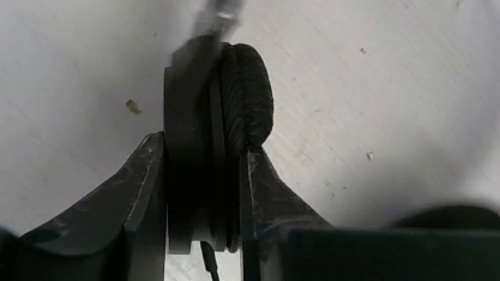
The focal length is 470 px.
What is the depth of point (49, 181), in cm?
18.5
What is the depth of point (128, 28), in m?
0.19
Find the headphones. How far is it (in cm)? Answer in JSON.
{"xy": [218, 103], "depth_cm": 14.0}
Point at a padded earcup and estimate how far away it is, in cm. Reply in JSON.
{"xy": [246, 85], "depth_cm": 13.9}
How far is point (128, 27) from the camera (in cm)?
18.7
